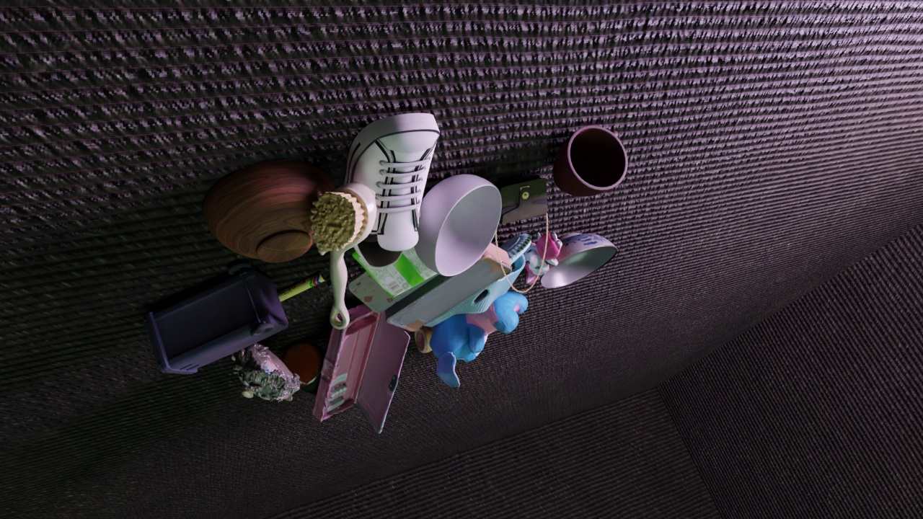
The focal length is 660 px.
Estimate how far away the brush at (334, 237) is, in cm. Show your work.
Edge pixels: (367, 186), (330, 323)
Physical size across the line of sight ≈ 16.8 cm
Size in pixels = √((367 - 330)² + (323 - 186)²) = 142 px
Distance from the camera = focal length × physical size / size in pixels = 660 × 16.8 / 142 = 78.1 cm
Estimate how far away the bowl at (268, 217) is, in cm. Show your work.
Edge pixels: (209, 190), (331, 189)
Physical size across the line of sight ≈ 13.6 cm
Size in pixels = √((331 - 209)² + (190 - 189)²) = 122 px
Distance from the camera = focal length × physical size / size in pixels = 660 × 13.6 / 122 = 73.6 cm
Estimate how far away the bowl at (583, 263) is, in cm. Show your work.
Edge pixels: (541, 285), (613, 244)
Physical size across the line of sight ≈ 14.8 cm
Size in pixels = √((613 - 541)² + (285 - 244)²) = 83 px
Distance from the camera = focal length × physical size / size in pixels = 660 × 14.8 / 83 = 117.7 cm
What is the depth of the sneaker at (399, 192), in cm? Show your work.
Edge pixels: (411, 113), (383, 250)
Physical size across the line of sight ≈ 16.0 cm
Size in pixels = √((411 - 383)² + (250 - 113)²) = 140 px
Distance from the camera = focal length × physical size / size in pixels = 660 × 16.0 / 140 = 75.4 cm
